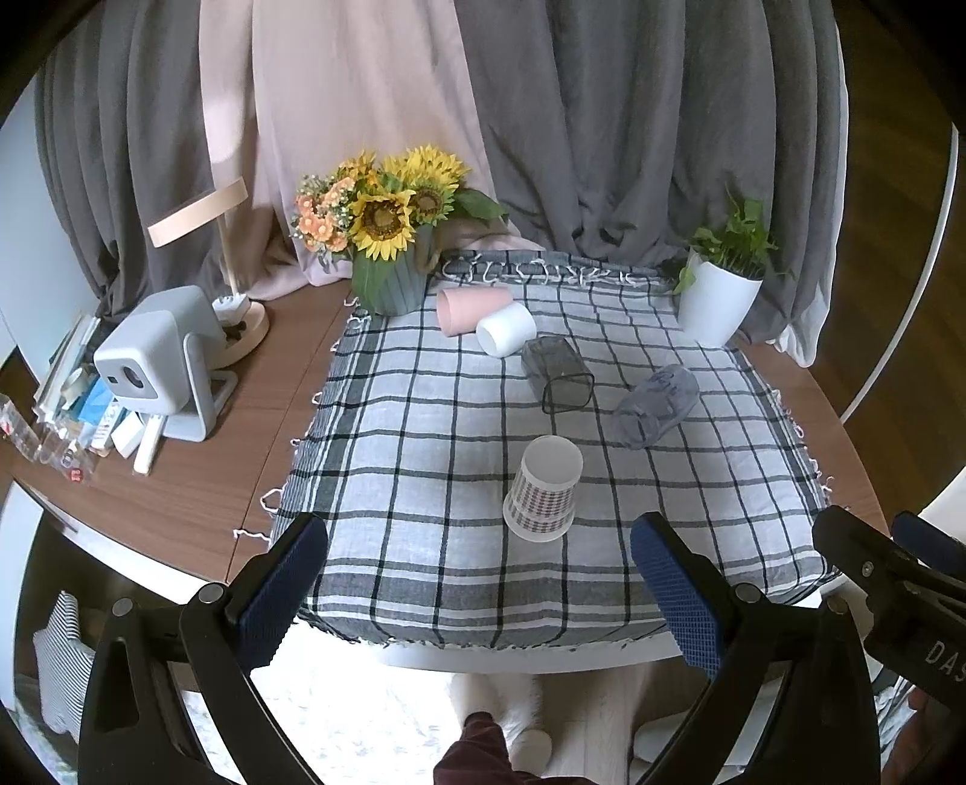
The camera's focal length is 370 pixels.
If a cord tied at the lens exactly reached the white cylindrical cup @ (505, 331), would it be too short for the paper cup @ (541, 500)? no
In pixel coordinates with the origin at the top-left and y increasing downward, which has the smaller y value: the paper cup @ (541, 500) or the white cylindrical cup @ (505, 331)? the white cylindrical cup
